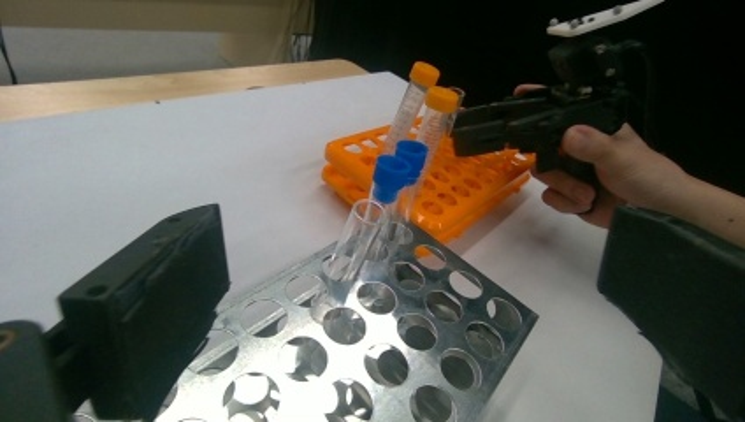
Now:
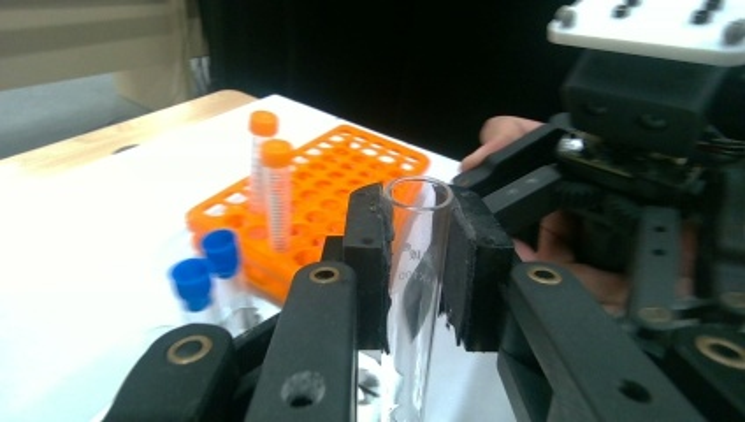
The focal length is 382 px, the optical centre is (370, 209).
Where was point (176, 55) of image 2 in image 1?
[281, 28]
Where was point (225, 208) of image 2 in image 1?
[361, 148]
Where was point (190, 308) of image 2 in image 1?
[382, 198]
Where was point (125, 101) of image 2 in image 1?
[224, 62]
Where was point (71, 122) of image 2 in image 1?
[175, 71]
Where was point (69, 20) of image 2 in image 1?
out of view
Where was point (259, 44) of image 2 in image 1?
[362, 31]
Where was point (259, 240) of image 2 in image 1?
hidden
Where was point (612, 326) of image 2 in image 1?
on the gripper
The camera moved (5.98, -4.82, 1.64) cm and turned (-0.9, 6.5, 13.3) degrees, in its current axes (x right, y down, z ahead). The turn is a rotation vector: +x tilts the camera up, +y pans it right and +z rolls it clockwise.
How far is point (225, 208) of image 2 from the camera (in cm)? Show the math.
Same point in image 1: (361, 148)
Lens distortion: small
Without the rotation = (361, 148) rotated by (0.9, -6.5, -13.3) degrees = (303, 150)
Shift in x = 303 - 225 = 78 px
Pixels from centre = 303 - 370 = -67 px
Depth = (focal length * move right - pixels from centre * move ahead) / shift = (382 * 5.98 - (-67) * 1.64) / 78 = (2284.36 - (-109.88)) / 78 = 2394.24 / 78 = 30.7 cm
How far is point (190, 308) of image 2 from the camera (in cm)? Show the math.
Same point in image 1: (382, 198)
Lens distortion: small
Without the rotation = (382, 198) rotated by (0.9, -6.5, -13.3) degrees = (335, 195)
Shift in x = 335 - 190 = 145 px
Pixels from centre = 335 - 370 = -35 px
Depth = (focal length * move right - pixels from centre * move ahead) / shift = (382 * 5.98 - (-35) * 1.64) / 145 = (2284.36 - (-57.4)) / 145 = 2341.76 / 145 = 16.2 cm
